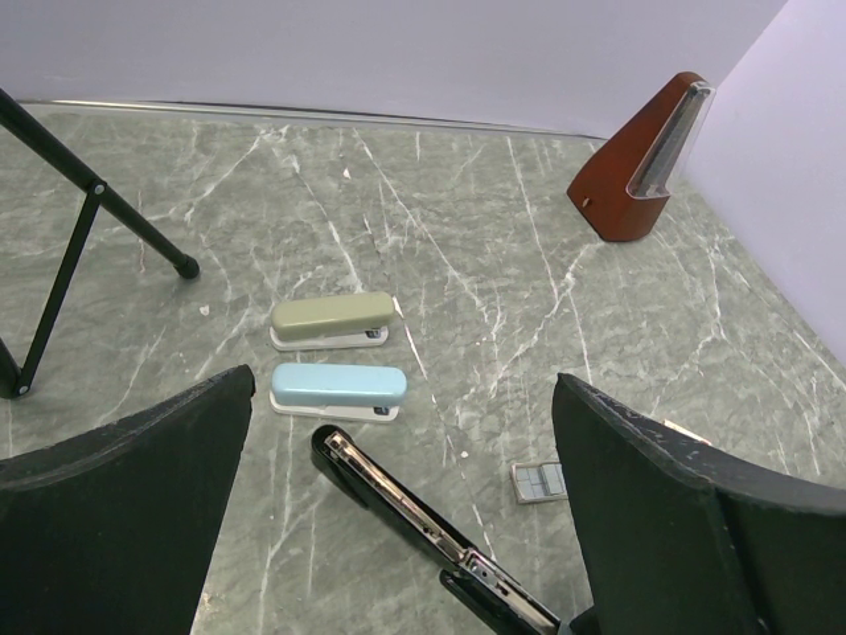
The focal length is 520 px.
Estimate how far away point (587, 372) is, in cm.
54.3
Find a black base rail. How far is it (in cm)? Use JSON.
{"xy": [77, 171], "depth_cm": 29.7}
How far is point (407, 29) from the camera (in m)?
0.63
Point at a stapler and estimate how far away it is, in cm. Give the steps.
Location: (353, 320)
Edge pixels: (271, 327), (392, 317)
Size in pixels = √((392 − 271)² + (327 − 317)²) = 121 px
True size ≈ 10.2 cm
Depth = focal length × true size ÷ size in pixels = 520 × 10.2 ÷ 121 = 43.8 cm
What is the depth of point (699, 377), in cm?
59.0
